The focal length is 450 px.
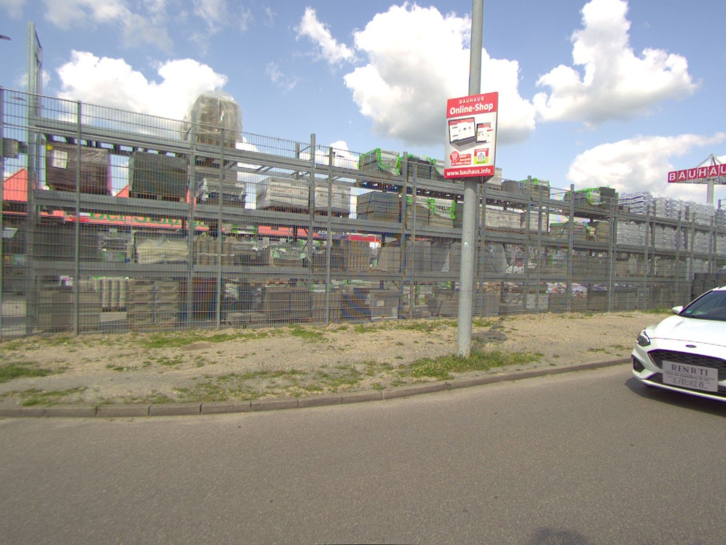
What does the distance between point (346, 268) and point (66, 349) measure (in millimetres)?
6157

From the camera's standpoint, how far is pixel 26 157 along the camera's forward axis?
26.9ft

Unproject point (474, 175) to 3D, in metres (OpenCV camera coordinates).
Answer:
(1.87, -1.56, 7.45)

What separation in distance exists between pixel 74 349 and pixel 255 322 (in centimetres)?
371

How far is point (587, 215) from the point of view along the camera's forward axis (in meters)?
18.5

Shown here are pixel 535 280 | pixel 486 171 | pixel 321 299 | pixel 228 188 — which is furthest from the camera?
pixel 535 280

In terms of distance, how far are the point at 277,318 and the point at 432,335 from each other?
369cm

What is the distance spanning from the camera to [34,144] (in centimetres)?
922

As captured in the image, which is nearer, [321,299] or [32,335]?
[32,335]

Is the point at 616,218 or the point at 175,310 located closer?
the point at 175,310

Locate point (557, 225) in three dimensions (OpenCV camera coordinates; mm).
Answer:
(7298, -1709, 16649)

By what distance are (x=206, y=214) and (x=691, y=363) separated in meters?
8.95

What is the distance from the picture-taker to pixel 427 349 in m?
7.77

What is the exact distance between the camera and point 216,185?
9.81 meters

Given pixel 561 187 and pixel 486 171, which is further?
pixel 561 187

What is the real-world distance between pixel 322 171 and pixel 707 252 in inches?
757

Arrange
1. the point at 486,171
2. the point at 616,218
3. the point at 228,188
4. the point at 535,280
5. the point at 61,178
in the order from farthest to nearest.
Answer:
the point at 616,218
the point at 535,280
the point at 228,188
the point at 61,178
the point at 486,171

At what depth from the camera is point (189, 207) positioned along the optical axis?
9.61 m

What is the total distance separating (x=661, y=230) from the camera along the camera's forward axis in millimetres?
19531

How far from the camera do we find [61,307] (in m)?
8.64

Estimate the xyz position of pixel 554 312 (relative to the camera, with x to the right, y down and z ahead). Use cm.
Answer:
(616, 125, 1430)

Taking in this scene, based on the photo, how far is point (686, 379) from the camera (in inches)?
211

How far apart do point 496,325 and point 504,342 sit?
2.31m
